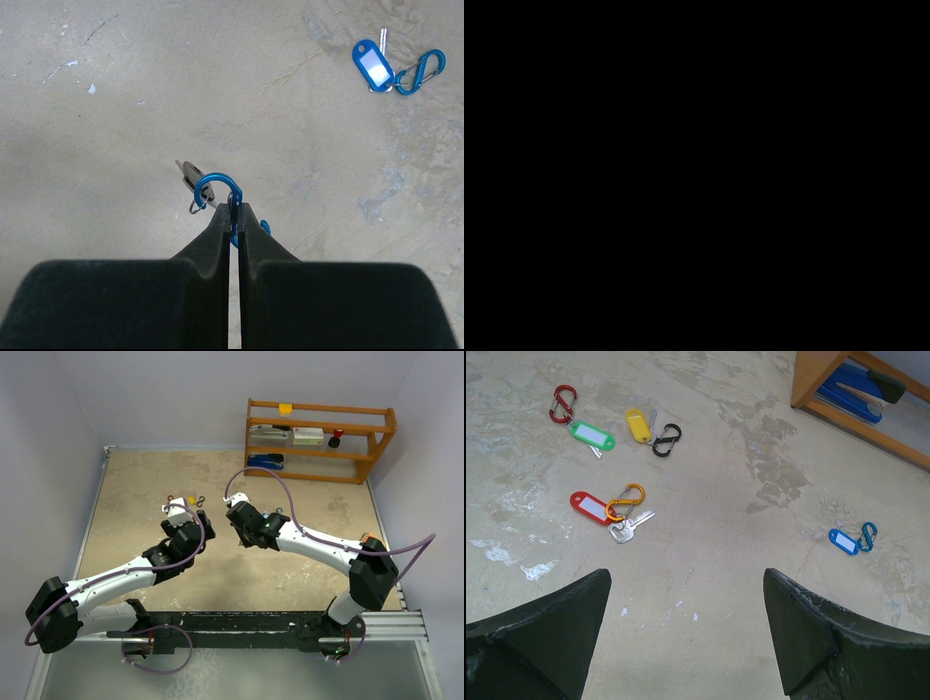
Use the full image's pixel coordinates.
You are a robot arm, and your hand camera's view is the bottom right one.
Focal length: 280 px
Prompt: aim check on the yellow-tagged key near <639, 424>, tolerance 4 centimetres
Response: no

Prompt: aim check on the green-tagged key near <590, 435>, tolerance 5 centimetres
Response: no

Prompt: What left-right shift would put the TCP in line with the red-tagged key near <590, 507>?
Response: 10.3 centimetres left

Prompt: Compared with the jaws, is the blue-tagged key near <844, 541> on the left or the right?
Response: right

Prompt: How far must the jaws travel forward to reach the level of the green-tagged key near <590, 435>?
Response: 20.5 centimetres

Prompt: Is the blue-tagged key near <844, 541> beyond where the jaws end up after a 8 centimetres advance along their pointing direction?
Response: yes

